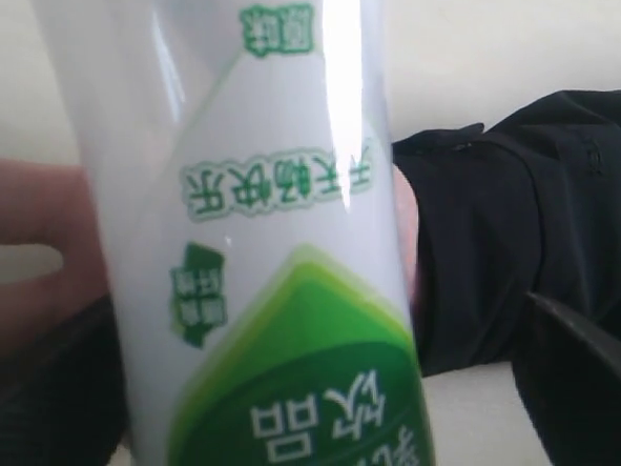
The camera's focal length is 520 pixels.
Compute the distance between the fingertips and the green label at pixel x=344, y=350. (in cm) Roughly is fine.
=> It measures 4 cm.
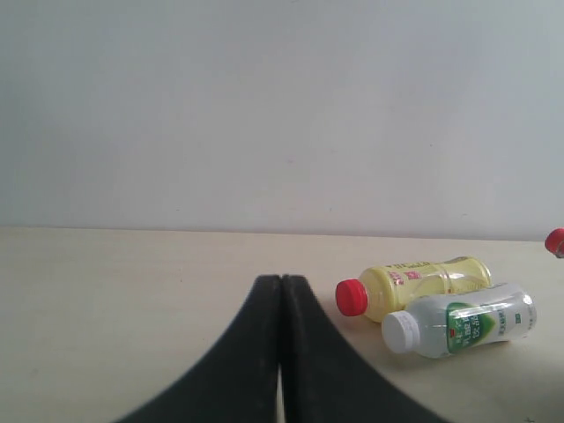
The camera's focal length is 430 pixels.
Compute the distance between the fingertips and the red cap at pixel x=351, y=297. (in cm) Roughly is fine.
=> It measures 39 cm.
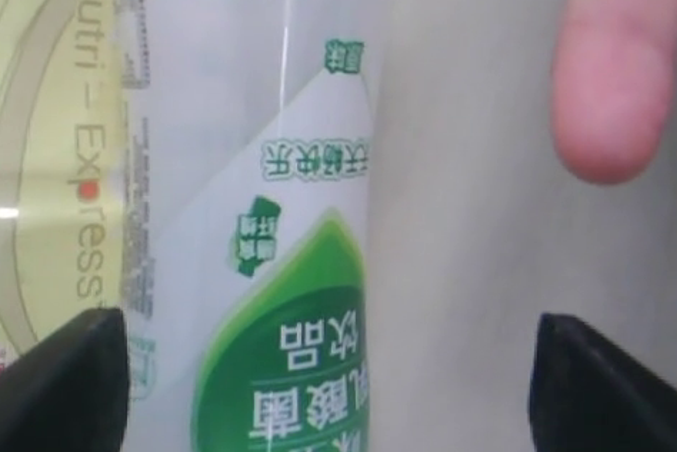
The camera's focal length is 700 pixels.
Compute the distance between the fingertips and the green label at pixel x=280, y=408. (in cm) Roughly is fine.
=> It measures 3 cm.
